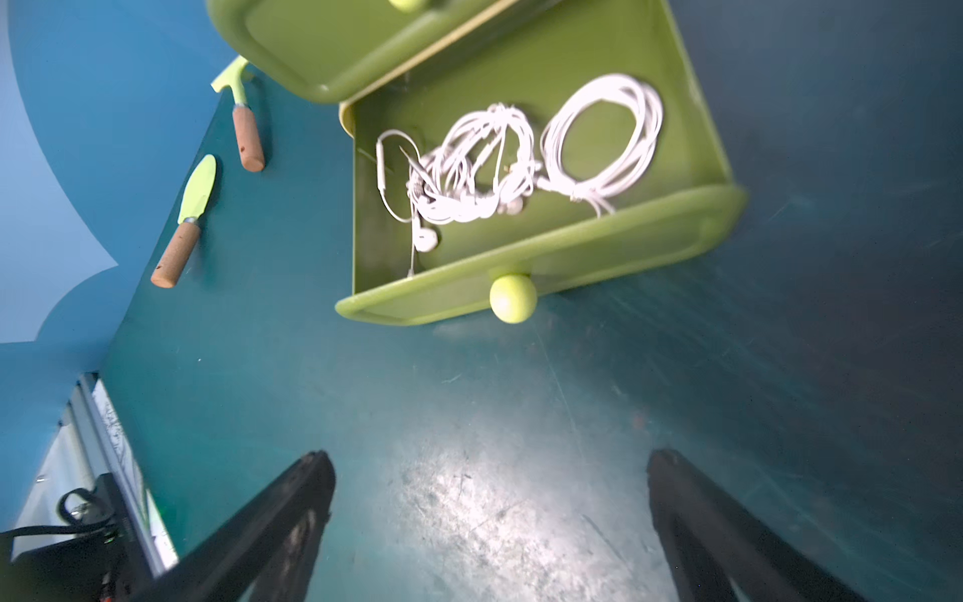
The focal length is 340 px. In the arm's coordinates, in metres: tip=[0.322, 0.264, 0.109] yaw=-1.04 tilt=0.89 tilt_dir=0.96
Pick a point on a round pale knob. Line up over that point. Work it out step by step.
Round pale knob: at (513, 295)
Where the gripper would land: (567, 445)
Error right in the picture ~ -0.009 m
Error up in the picture ~ 0.064 m
Picture right, in the arm's axes = (cos(yaw), sin(yaw)) = (cos(-1.04), sin(-1.04)) = (0.506, -0.862)
Picture up, in the arm's axes = (-sin(yaw), cos(yaw)) = (0.862, 0.506)
Move = error right * picture right + error up * picture up = -0.009 * (0.506, -0.862) + 0.064 * (0.862, 0.506) = (0.051, 0.040) m
Goal = tip + move = (0.322, 0.264) + (0.051, 0.040) = (0.373, 0.304) m
Length of the move = sqrt(0.051**2 + 0.040**2) = 0.065 m
Lined up before moving (within 0.02 m)? 0.065 >= 0.02, so no
